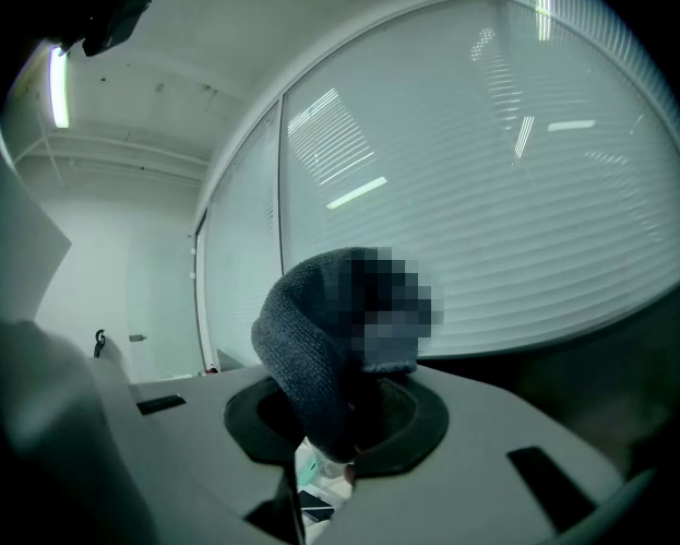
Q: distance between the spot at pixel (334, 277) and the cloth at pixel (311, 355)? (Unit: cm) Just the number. 4.0
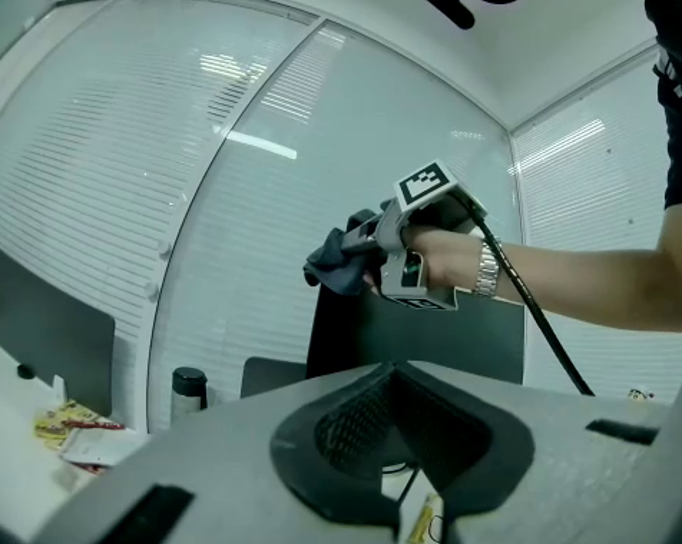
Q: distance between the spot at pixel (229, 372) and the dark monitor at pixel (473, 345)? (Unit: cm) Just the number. 58.1
